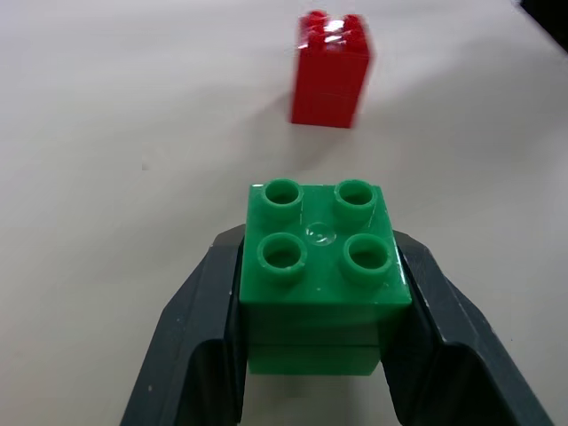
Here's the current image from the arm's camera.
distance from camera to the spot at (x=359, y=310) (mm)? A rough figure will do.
67 millimetres
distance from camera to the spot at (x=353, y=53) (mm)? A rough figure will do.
153 millimetres
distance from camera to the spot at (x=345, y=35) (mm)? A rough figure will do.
159 millimetres
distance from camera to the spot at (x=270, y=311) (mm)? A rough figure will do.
68 millimetres
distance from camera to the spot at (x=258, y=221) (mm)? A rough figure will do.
79 millimetres
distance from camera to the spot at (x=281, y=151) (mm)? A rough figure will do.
168 millimetres
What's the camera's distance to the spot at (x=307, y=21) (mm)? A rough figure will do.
162 millimetres
